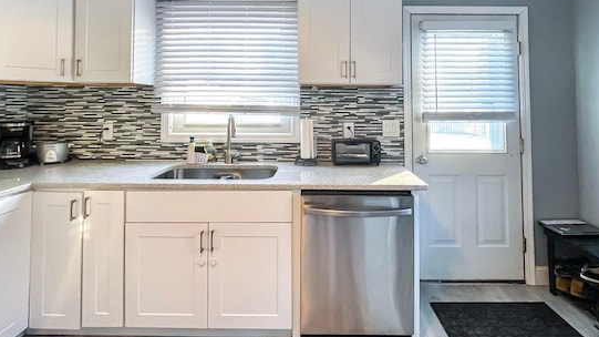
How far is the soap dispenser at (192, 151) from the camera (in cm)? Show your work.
Endpoints: (191, 136), (191, 163)
True span ≈ 18.0 cm
Apparent span = 163 - 136 = 27 px
Focal length ≈ 390 px
Depth = focal length · true span / apparent span = 390 · 18.0 / 27 = 260.0 cm
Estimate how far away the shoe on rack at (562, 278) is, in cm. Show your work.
Endpoints: (563, 267), (563, 292)
True span ≈ 16.2 cm
Apparent span = 292 - 267 = 25 px
Depth = focal length · true span / apparent span = 390 · 16.2 / 25 = 252.7 cm
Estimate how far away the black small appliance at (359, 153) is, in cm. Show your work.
Endpoints: (331, 151), (381, 151)
True span ≈ 32.1 cm
Apparent span = 381 - 331 = 50 px
Depth = focal length · true span / apparent span = 390 · 32.1 / 50 = 250.4 cm
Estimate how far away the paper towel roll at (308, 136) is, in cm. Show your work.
Endpoints: (308, 118), (308, 159)
True span ≈ 26.6 cm
Apparent span = 159 - 118 = 41 px
Depth = focal length · true span / apparent span = 390 · 26.6 / 41 = 253.0 cm
